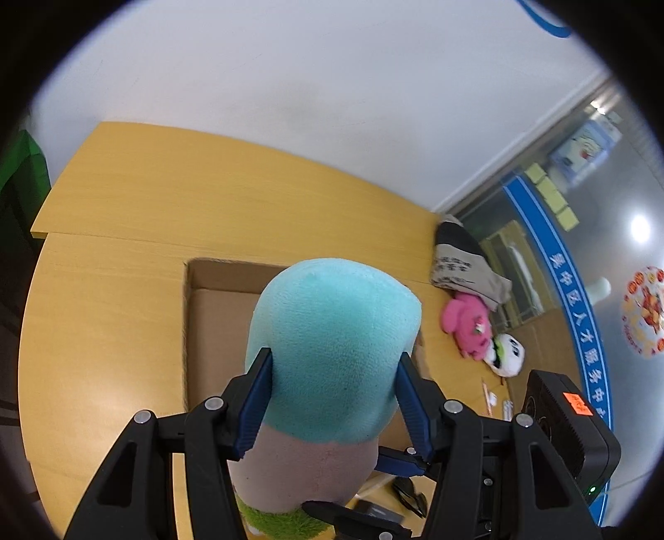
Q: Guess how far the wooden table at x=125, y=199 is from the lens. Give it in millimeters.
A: 347 millimeters
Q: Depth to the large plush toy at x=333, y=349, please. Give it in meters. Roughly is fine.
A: 0.10 meters
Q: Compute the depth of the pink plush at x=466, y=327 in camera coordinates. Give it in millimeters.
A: 651 millimeters
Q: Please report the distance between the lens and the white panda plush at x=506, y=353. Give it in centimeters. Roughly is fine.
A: 70 centimeters
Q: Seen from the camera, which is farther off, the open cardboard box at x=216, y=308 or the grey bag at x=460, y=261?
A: the grey bag
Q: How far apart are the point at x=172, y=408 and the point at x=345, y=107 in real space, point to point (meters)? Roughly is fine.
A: 0.76 meters
